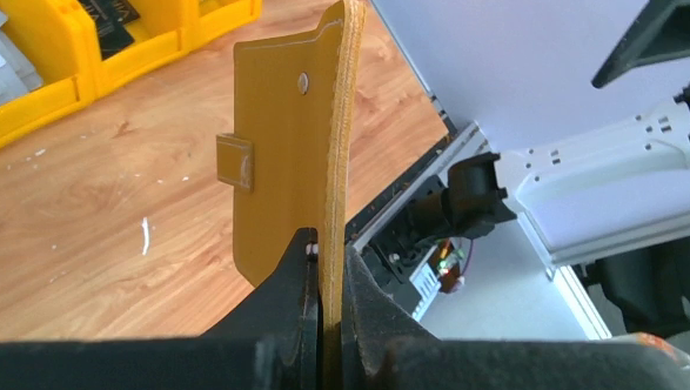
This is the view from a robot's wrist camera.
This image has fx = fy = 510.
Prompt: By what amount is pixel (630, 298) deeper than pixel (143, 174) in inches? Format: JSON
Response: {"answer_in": 69.4}

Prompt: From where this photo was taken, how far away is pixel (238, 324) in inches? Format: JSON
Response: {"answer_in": 3.4}

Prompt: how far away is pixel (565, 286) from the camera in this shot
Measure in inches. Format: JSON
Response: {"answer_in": 37.3}

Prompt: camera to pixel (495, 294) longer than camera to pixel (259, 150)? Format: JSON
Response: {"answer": true}

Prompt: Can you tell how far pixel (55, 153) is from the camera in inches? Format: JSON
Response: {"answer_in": 16.0}

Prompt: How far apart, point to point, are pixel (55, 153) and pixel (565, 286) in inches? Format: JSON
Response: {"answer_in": 34.1}

